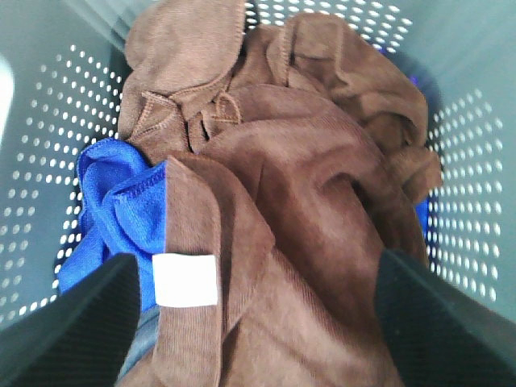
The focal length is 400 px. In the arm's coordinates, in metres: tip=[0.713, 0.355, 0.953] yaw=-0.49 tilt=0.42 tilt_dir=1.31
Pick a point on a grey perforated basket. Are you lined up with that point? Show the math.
Grey perforated basket: pixel (63, 68)
Spot straight below the gripper: (270, 242)
Error right in the image: about -0.127 m
Error up in the image: about 0.101 m
Image right, in the arm's axes = (cos(yaw), sin(yaw)) = (cos(-0.49), sin(-0.49)) = (0.882, -0.471)
Image up, in the arm's axes = (-sin(yaw), cos(yaw)) = (0.471, 0.882)
Move = error right * image right + error up * image up = -0.127 * (0.882, -0.471) + 0.101 * (0.471, 0.882) = (-0.064, 0.149) m
Target = tip + move = (0.713, 0.355) + (-0.064, 0.149) = (0.649, 0.504) m
Distance to move = sqrt((-0.064)^2 + 0.149^2) = 0.162 m
Lined up (within 0.02 m)? 0.162 >= 0.02, so no
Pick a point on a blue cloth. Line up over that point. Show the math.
Blue cloth: pixel (122, 214)
Spot straight below the gripper: (270, 242)
Error right in the image: about -0.093 m
Error up in the image: about 0.014 m
Image right, in the arm's axes = (cos(yaw), sin(yaw)) = (cos(-0.49), sin(-0.49)) = (0.882, -0.471)
Image up, in the arm's axes = (-sin(yaw), cos(yaw)) = (0.471, 0.882)
Move = error right * image right + error up * image up = -0.093 * (0.882, -0.471) + 0.014 * (0.471, 0.882) = (-0.075, 0.056) m
Target = tip + move = (0.713, 0.355) + (-0.075, 0.056) = (0.638, 0.411) m
Distance to move = sqrt((-0.075)^2 + 0.056^2) = 0.094 m
Lined up to begin with (within 0.02 m)? 0.094 >= 0.02, so no
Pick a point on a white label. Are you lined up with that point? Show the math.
White label: pixel (185, 278)
Spot straight below the gripper: (270, 242)
Error right in the image: about -0.043 m
Error up in the image: about -0.017 m
Image right, in the arm's axes = (cos(yaw), sin(yaw)) = (cos(-0.49), sin(-0.49)) = (0.882, -0.471)
Image up, in the arm's axes = (-sin(yaw), cos(yaw)) = (0.471, 0.882)
Move = error right * image right + error up * image up = -0.043 * (0.882, -0.471) + (-0.017) * (0.471, 0.882) = (-0.046, 0.005) m
Target = tip + move = (0.713, 0.355) + (-0.046, 0.005) = (0.667, 0.360) m
Distance to move = sqrt((-0.046)^2 + 0.005^2) = 0.046 m
Lined up (within 0.02 m)? 0.046 >= 0.02, so no
